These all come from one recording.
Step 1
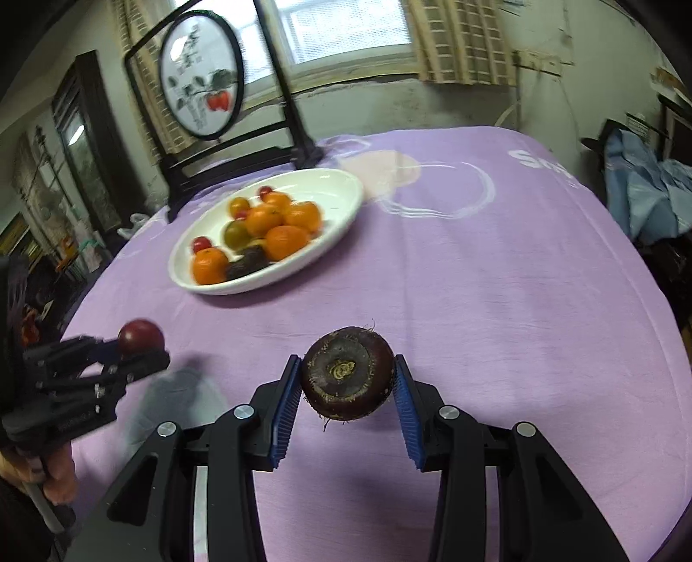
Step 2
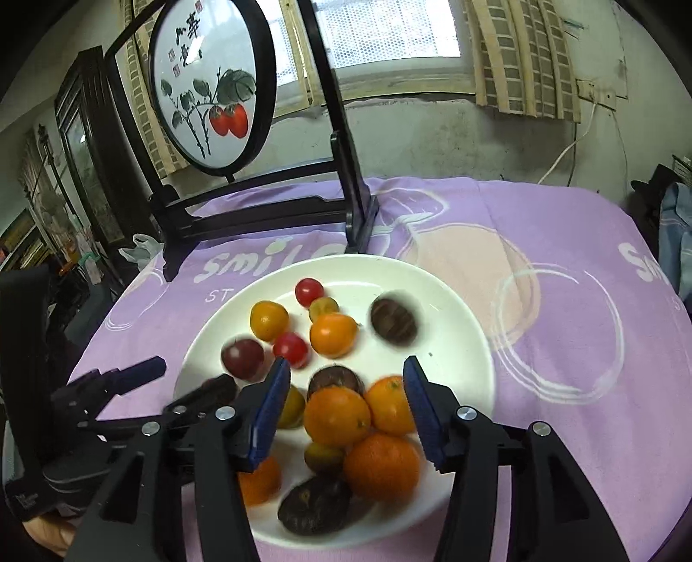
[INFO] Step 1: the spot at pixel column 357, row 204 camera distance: 261mm
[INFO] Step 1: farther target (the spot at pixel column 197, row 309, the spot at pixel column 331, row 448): the spot at pixel column 197, row 309
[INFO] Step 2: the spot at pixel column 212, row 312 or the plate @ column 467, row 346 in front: the plate @ column 467, row 346
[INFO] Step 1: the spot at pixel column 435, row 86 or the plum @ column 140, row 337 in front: the plum @ column 140, row 337
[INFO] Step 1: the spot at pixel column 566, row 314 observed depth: 152mm
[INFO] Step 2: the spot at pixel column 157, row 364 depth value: 177mm
